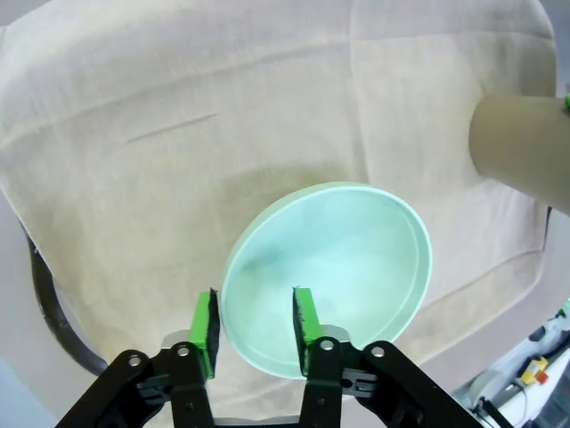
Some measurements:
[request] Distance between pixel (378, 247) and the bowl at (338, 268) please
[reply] They're about 1.1 in apart.
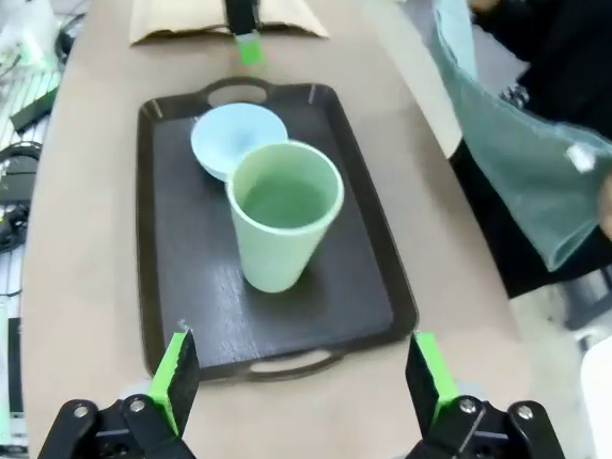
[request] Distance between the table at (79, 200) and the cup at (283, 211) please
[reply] They're about 10.9 in apart.
